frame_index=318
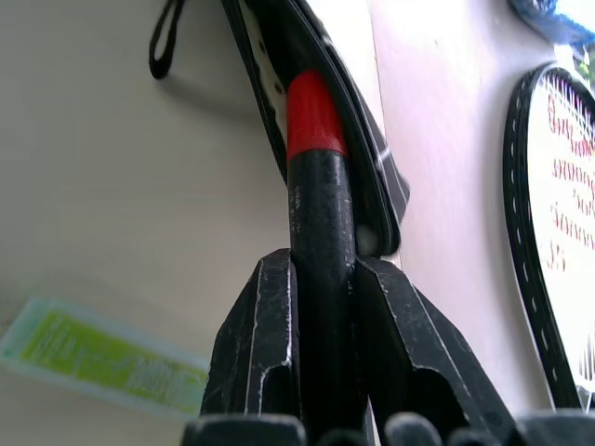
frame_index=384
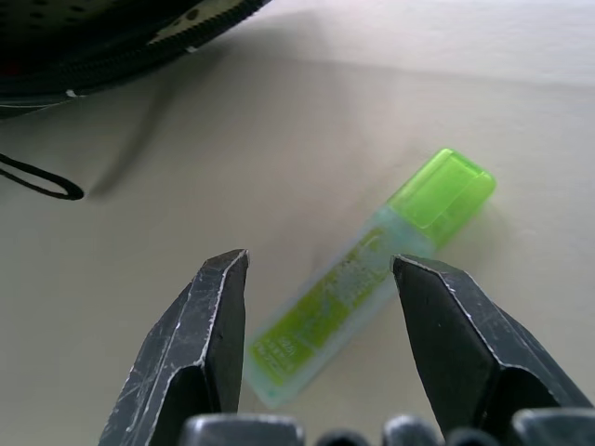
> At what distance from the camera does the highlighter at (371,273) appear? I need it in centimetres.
Roughly 12.5 cm from the viewpoint.
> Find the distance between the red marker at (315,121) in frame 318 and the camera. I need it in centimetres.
That's 10.6 cm.
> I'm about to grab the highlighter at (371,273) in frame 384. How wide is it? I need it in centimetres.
I'd say 2.2 cm.
